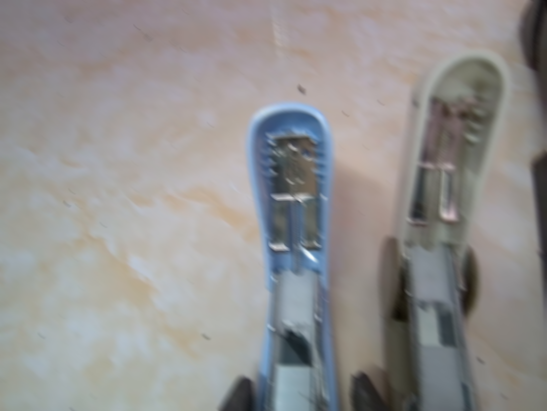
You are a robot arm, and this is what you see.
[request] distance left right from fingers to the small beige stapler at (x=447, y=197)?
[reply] right by 5.0 centimetres
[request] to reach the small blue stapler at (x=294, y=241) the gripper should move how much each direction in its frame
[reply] left by 0.1 centimetres; up by 3.9 centimetres; forward by 2.6 centimetres
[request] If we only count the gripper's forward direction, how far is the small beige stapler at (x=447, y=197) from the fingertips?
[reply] ~2.5 centimetres
